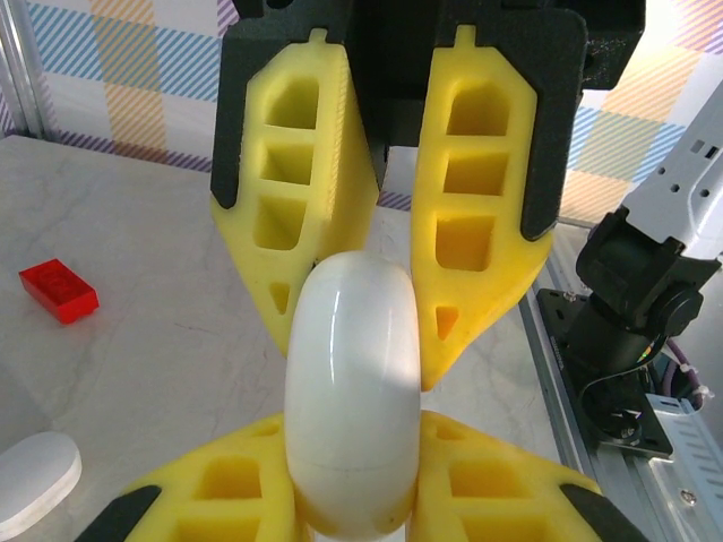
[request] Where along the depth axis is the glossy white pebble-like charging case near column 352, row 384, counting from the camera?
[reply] I'd say 5.8 cm.
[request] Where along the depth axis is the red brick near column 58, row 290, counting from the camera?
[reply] I'd say 36.5 cm.
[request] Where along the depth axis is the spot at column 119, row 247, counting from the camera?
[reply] I'd say 45.9 cm.
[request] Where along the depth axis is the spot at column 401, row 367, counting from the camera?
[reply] I'd say 6.1 cm.
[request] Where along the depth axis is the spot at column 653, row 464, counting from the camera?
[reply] I'd say 35.1 cm.
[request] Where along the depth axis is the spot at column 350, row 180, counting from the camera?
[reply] I'd say 9.6 cm.
